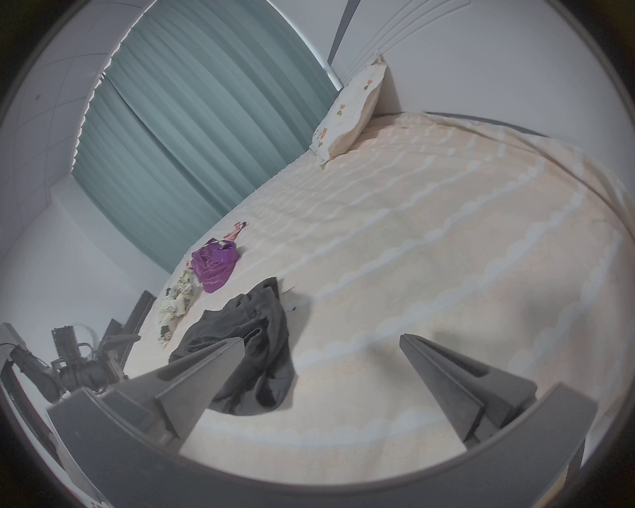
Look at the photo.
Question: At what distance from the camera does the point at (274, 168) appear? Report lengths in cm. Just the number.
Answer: 147.2

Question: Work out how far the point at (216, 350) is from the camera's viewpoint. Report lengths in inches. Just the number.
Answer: 2.7

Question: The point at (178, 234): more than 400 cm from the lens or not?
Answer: Nope.

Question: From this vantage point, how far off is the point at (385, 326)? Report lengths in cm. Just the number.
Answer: 14.0

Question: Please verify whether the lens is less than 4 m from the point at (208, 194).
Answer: Yep.

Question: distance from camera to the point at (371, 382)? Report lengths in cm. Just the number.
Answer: 11.6

